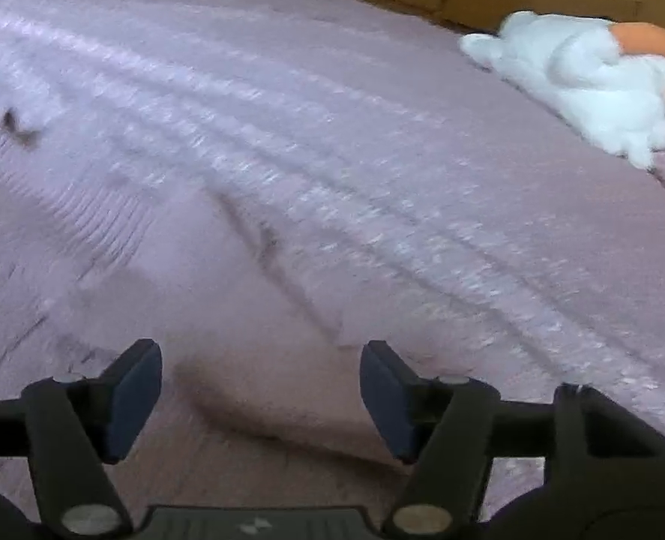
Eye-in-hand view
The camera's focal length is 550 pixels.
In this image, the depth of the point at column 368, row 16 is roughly 109.9 centimetres.
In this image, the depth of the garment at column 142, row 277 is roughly 26.7 centimetres.
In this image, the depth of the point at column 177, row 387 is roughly 22.1 centimetres.
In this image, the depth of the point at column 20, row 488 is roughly 14.5 centimetres.
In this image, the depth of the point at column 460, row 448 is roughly 7.7 centimetres.
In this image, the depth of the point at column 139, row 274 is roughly 26.7 centimetres.
